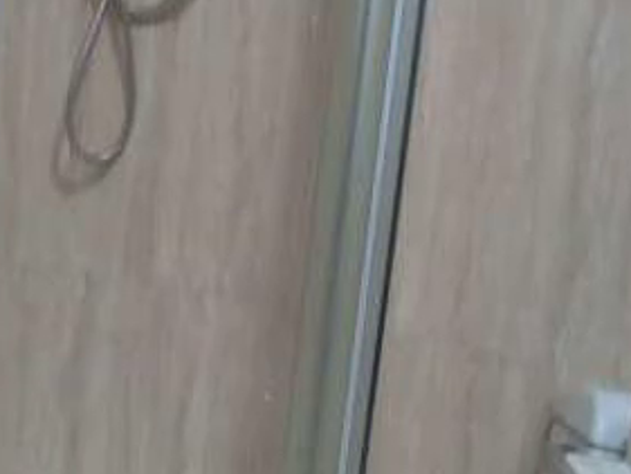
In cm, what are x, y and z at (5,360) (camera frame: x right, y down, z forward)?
(-52.9, 15.7, 118.7)

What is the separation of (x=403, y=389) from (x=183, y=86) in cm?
53.8

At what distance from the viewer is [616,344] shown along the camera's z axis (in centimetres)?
133.2

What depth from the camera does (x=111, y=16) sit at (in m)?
1.202

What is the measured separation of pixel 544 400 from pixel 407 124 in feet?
1.933

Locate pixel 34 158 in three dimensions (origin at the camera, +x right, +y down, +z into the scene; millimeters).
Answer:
(-473, -102, 1187)

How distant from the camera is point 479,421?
4.274 feet

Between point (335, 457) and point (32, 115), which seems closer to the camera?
point (335, 457)

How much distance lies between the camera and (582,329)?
4.342 ft

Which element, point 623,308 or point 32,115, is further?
point 623,308

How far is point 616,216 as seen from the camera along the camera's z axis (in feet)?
4.358

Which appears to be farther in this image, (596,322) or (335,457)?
(596,322)

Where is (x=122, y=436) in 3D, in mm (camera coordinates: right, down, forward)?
(-331, 256, 1219)

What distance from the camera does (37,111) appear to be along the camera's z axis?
118.6 centimetres

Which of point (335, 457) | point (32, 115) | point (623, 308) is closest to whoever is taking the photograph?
point (335, 457)

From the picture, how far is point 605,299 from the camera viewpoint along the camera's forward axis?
52.28 inches

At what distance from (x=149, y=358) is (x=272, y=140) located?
1.141 feet

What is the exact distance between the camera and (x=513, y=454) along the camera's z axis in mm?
1312

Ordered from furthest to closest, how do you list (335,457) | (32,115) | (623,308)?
(623,308), (32,115), (335,457)

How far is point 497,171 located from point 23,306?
0.822 meters

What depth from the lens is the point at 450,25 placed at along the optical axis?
1281mm

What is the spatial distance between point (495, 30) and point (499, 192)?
7.99 inches

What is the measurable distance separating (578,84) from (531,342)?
335 millimetres
